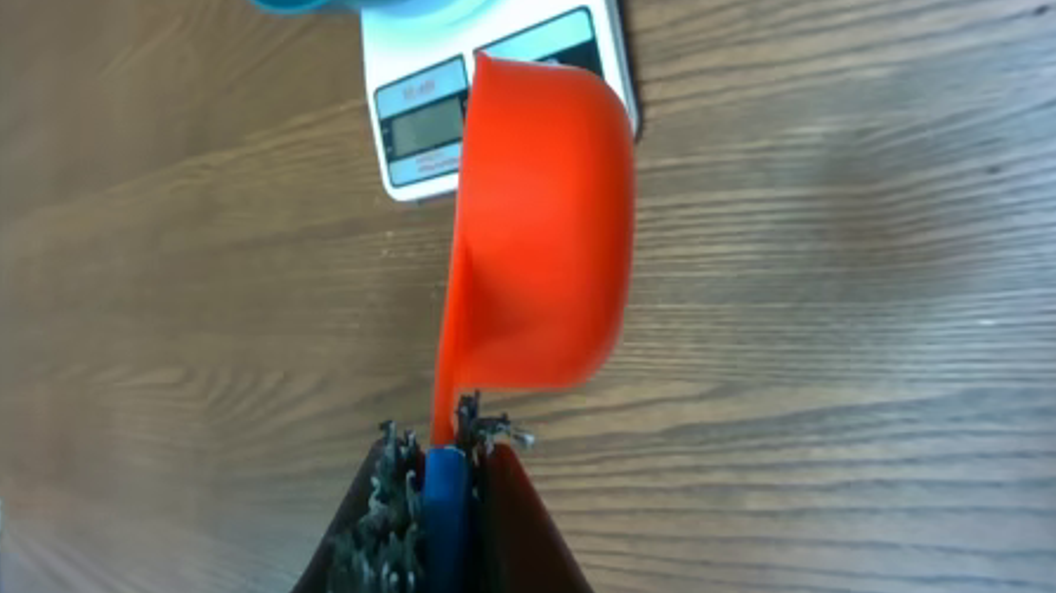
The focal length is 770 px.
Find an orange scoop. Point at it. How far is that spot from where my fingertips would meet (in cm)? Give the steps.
Where the fingertips would meet: pixel (464, 481), depth ≈ 9.5 cm
Orange scoop: pixel (544, 237), depth ≈ 10.8 cm
Forward = object depth − fingertip depth = 10.8 − 9.5 = 1.3 cm
Right of the fingertips ≈ 1.1 cm
Down from the fingertips ≈ -2.9 cm
Total distance = √(forward² + right² + down²) = √(1.3² + 1.1² + (-2.9)²) = 3.4 cm
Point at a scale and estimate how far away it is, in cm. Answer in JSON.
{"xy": [523, 5], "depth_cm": 34.9}
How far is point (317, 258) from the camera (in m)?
0.482
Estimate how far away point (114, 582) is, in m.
0.655
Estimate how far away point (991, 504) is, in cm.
24.2
